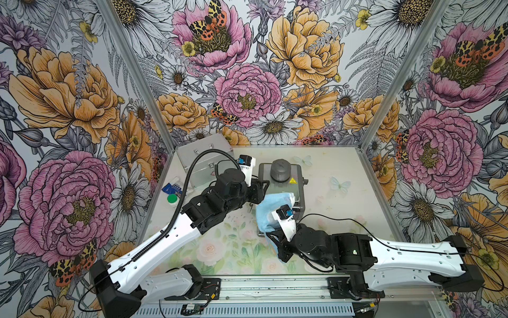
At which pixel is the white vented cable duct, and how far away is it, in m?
(165, 310), 0.715 m
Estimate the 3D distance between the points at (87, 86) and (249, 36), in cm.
60.8
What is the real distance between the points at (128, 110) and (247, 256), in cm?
80.4
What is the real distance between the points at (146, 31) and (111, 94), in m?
0.289
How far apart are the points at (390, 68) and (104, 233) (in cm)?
136.0
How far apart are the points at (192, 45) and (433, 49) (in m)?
0.951
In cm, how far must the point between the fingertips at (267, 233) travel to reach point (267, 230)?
3.8
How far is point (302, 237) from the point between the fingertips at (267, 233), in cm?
19.7
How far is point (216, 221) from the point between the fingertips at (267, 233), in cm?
21.0
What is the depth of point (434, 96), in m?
0.769
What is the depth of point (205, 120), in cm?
113.6
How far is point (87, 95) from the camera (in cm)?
66.1
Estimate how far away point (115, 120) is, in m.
0.788
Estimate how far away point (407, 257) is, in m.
0.438
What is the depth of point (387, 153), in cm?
105.6
